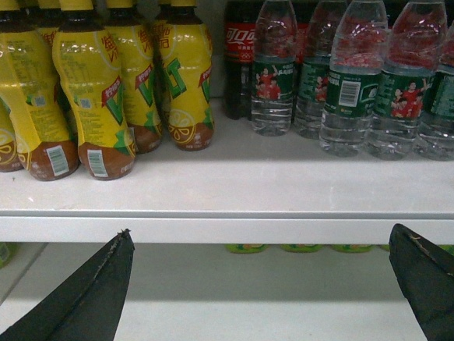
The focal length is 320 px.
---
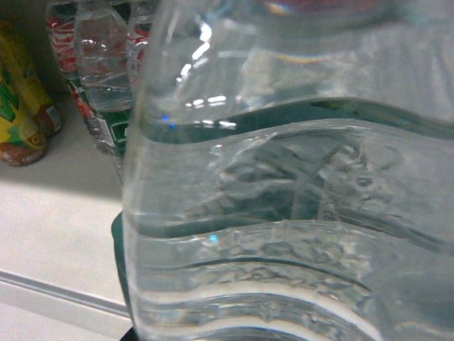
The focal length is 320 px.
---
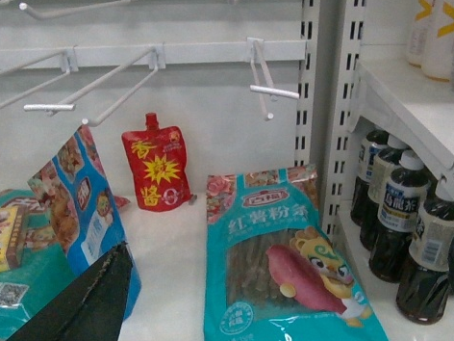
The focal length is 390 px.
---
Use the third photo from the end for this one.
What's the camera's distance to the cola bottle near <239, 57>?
49.4 cm
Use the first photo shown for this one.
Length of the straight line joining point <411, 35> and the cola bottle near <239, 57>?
23.7 cm
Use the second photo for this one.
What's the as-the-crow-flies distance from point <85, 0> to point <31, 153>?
26.0 cm
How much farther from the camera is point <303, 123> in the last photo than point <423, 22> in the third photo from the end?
33.7 cm
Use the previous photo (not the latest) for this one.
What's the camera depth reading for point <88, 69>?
28.9 cm
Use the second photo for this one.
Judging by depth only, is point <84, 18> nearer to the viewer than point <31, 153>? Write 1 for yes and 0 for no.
1
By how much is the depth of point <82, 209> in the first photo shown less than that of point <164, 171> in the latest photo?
32.3 cm
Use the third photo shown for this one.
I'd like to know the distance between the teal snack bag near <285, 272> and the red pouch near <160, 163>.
29.0 cm
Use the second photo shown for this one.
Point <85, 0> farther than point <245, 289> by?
15.2 cm
